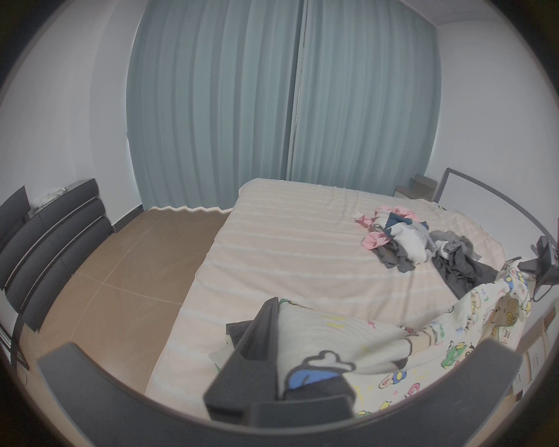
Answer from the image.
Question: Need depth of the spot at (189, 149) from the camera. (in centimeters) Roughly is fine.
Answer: Approx. 119 centimeters

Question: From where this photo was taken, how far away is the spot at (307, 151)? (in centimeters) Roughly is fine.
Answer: Approx. 125 centimeters

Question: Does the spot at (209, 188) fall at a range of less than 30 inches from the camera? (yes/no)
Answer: No

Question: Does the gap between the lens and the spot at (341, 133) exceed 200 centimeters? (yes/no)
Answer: No

